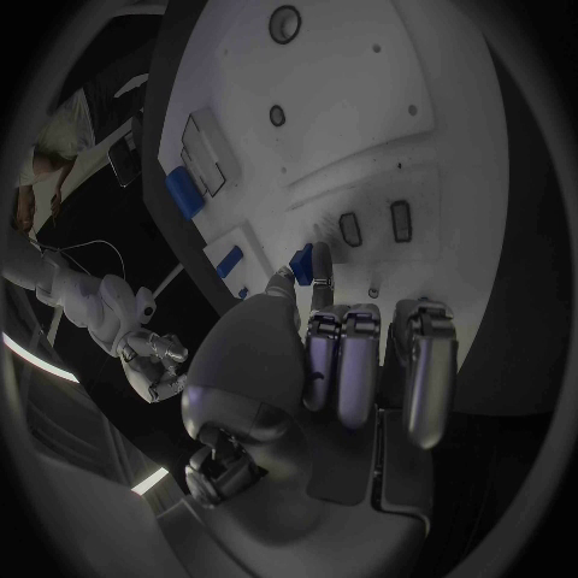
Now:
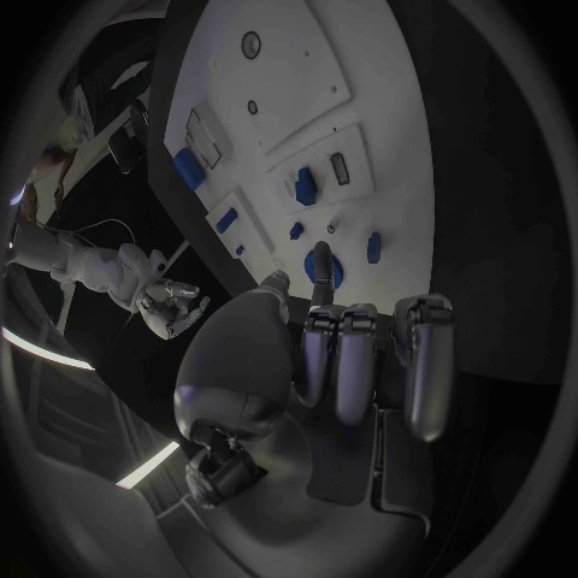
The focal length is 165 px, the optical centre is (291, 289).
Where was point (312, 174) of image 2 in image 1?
[359, 221]
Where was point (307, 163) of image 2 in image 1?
[354, 206]
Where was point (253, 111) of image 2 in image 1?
[278, 121]
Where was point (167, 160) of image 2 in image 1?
[162, 179]
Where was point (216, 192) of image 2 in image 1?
[217, 223]
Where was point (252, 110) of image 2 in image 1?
[276, 119]
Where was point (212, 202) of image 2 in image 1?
[212, 235]
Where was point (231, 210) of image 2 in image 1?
[236, 248]
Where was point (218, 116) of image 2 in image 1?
[224, 126]
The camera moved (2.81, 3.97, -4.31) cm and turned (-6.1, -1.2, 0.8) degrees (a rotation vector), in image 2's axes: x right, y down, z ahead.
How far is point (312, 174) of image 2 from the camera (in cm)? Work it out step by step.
Same point in image 1: (359, 221)
Lens distortion: too large to triangulate
Depth by eye ≈ 14.1 cm
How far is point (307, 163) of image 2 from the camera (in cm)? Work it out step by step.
Same point in image 1: (354, 206)
Lens distortion: too large to triangulate
Depth by eye ≈ 13.6 cm
